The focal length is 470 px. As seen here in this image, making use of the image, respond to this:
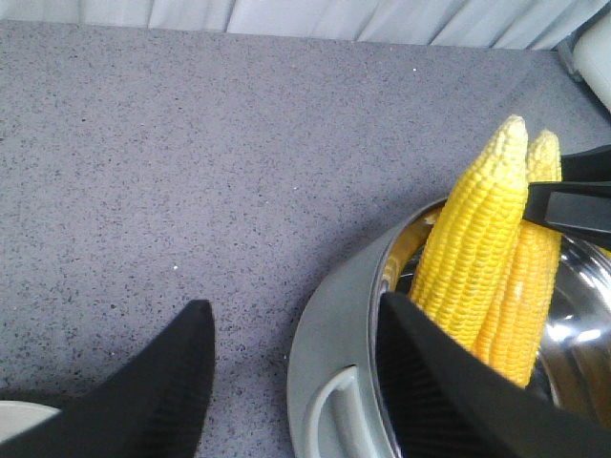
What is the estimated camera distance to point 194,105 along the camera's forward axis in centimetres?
43.9

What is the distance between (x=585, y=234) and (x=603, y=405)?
0.519 feet

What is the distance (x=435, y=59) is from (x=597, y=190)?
0.42m

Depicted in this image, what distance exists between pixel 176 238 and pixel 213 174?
0.233 ft

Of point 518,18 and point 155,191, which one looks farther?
point 518,18

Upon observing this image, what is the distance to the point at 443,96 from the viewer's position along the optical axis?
0.60m

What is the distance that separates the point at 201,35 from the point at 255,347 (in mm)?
319

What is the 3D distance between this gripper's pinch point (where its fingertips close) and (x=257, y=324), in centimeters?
24.7

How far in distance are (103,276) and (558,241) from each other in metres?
0.30

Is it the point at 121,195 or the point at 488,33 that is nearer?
the point at 121,195

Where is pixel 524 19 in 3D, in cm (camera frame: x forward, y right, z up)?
(68.4, 32.8, 26.7)

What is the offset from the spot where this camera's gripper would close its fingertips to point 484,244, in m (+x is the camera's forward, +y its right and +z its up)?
(0.146, 0.106, 0.008)

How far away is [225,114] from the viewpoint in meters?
0.45

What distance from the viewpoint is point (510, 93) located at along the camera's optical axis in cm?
66.7

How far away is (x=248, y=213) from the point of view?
1.325 feet

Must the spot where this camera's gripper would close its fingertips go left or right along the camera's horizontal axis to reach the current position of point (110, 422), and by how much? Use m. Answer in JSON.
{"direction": "left", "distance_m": 0.026}

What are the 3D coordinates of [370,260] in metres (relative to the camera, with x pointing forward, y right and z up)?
(0.288, 0.046, -0.033)

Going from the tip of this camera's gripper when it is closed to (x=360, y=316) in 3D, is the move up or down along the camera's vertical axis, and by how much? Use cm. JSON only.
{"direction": "down", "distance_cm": 3.0}

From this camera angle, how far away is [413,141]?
0.54 metres

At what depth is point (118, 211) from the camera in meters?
0.36

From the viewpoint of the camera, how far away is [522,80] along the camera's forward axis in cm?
69.8

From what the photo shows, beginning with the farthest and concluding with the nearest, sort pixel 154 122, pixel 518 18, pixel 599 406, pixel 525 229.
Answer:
pixel 518 18 > pixel 154 122 > pixel 599 406 > pixel 525 229

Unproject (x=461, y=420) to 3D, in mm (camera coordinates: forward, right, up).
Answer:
(69, 24, -31)

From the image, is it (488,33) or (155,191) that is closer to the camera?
(155,191)

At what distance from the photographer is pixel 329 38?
0.57 metres

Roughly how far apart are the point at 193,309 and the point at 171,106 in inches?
13.90

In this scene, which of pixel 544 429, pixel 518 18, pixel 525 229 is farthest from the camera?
pixel 518 18
